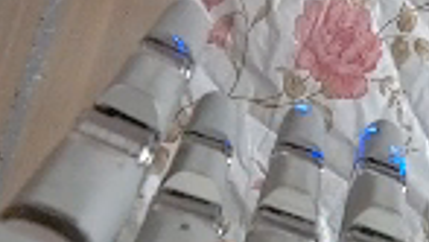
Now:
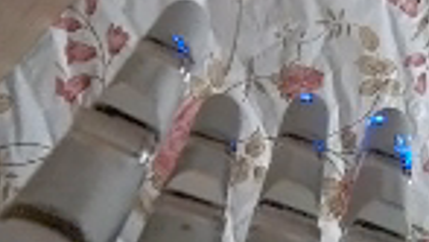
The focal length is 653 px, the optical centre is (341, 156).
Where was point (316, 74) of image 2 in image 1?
out of view
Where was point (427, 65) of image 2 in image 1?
out of view
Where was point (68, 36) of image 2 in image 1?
out of view
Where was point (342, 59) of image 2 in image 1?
out of view
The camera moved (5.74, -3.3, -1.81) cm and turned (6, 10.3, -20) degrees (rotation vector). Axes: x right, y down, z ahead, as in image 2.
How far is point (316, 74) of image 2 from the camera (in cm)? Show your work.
In image 1: out of view, so can't triangulate
Depth by eye ~ 60.3 cm
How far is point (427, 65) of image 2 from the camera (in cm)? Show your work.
In image 1: out of view, so can't triangulate
Depth by eye ~ 62.9 cm
